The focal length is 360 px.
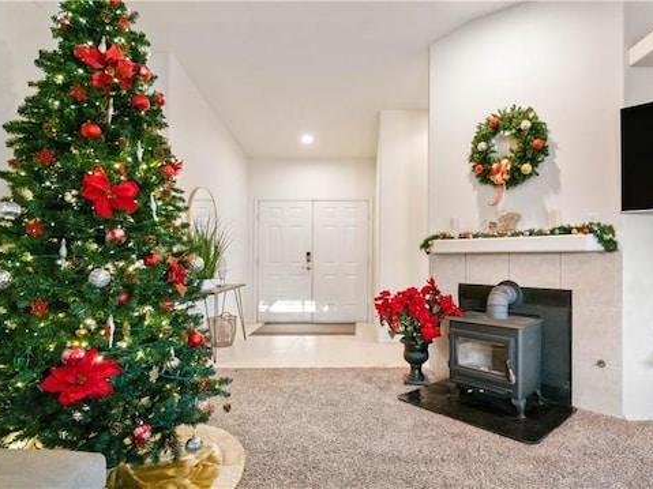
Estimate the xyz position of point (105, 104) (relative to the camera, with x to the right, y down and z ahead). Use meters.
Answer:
(-0.96, -0.62, 1.69)

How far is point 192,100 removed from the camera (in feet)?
12.3

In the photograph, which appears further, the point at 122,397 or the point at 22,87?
the point at 22,87

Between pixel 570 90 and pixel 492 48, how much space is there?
0.69 meters

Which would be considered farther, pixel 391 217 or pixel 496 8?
pixel 391 217

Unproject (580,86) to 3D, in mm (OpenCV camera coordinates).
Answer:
(1678, -1044, 2194)

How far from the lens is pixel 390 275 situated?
415 cm

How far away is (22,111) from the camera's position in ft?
5.39

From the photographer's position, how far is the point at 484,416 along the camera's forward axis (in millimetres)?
2066

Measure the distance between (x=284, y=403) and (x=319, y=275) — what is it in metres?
3.43

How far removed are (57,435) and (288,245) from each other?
4.44 m

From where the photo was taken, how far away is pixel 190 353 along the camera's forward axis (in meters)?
1.75

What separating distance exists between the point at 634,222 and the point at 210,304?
13.0ft

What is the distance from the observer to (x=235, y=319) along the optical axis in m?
4.25

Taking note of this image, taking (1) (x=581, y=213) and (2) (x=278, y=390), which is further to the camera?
(2) (x=278, y=390)

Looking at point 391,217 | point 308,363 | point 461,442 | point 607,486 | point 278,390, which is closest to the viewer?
point 607,486

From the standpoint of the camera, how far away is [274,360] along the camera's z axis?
3474 mm

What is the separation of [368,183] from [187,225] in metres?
4.30

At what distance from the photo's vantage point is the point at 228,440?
197 centimetres

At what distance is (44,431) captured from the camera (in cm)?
157

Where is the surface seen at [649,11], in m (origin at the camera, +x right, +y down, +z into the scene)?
(2.01, -1.45, 2.02)

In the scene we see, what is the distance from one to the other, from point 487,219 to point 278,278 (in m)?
3.90

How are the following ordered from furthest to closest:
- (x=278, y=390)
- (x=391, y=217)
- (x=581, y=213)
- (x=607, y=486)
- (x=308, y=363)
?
1. (x=391, y=217)
2. (x=308, y=363)
3. (x=278, y=390)
4. (x=581, y=213)
5. (x=607, y=486)
